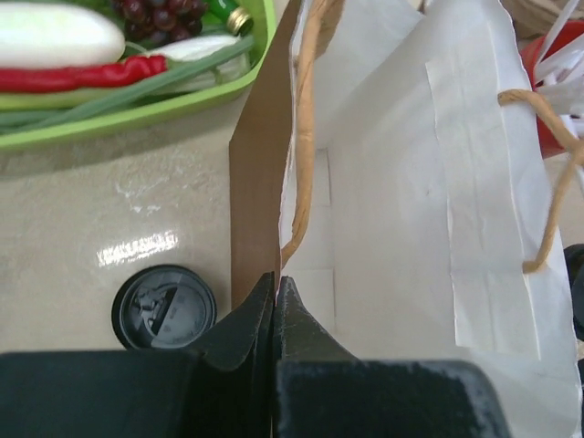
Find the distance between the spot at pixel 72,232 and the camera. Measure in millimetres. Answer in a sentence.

From the lens, the spot at pixel 72,232 is about 360 millimetres away.

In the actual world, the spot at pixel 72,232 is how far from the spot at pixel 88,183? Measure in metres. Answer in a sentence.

Between the spot at pixel 72,232 and the spot at pixel 88,183, the distance is 0.052 metres.

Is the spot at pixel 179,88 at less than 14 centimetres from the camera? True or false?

false

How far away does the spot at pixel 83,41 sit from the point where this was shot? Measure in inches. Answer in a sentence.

The z-distance from the camera to the spot at pixel 83,41 is 12.1 inches.

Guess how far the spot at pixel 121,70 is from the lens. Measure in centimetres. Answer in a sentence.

The spot at pixel 121,70 has a depth from the camera of 30.7 centimetres.

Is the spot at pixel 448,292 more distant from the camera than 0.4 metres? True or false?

false

